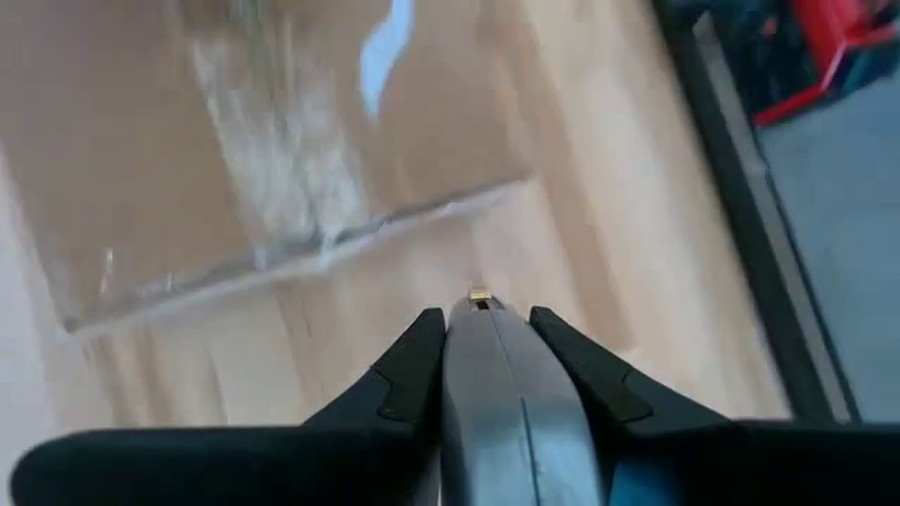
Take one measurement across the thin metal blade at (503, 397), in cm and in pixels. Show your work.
Actual size ≈ 2.0 cm
Opposite edges: (443, 397), (580, 397)
Size in pixels = 580 - 443 = 137 px
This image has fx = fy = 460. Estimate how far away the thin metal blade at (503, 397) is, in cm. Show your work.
Depth = focal length * actual size / size in pixels = 460 * 2.0 / 137 = 6.7 cm
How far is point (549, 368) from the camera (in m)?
0.071
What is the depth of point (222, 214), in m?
0.285
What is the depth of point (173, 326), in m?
0.271
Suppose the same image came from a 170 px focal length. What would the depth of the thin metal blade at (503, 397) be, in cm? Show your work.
Depth = focal length * actual size / size in pixels = 170 * 2.0 / 137 = 2.5 cm
